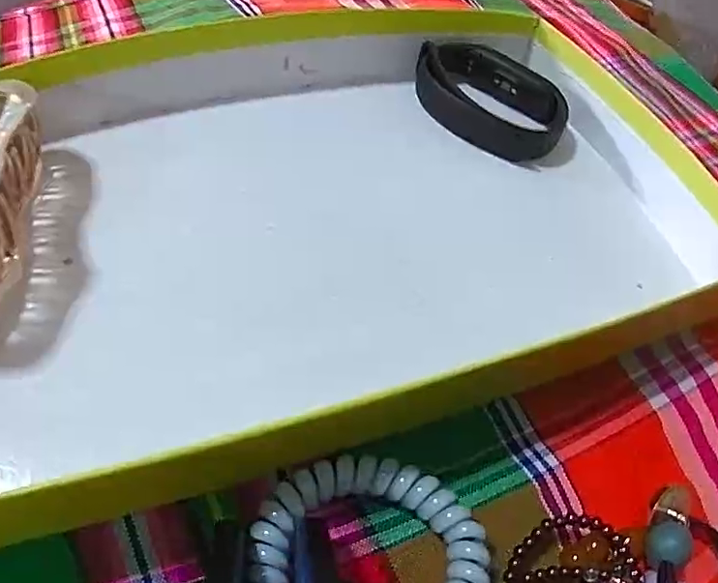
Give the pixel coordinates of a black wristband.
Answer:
(489, 100)

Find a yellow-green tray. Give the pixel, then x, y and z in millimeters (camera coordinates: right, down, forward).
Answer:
(179, 463), at (-32, 31, 100)

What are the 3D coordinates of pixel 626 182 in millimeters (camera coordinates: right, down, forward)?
(112, -48, 229)

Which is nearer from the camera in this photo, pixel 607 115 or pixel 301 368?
pixel 301 368

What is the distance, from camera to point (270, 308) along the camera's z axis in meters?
0.157

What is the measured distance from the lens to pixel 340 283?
167 mm

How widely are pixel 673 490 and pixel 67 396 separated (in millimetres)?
159

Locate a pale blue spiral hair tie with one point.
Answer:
(431, 511)

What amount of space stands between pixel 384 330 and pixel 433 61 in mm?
126

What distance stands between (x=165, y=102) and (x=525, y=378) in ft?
0.510

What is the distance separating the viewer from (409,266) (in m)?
0.176

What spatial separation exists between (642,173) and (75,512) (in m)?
0.228

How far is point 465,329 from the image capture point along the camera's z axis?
16.5 centimetres

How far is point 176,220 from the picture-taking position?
17.2cm

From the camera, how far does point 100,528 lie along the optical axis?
115 millimetres

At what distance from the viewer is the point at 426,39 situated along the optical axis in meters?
0.235

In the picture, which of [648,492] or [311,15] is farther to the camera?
[311,15]

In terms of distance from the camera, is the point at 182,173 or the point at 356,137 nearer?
the point at 182,173

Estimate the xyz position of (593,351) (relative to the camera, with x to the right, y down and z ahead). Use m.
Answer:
(0.063, 0.014, 0.149)

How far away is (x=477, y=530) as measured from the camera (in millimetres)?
126
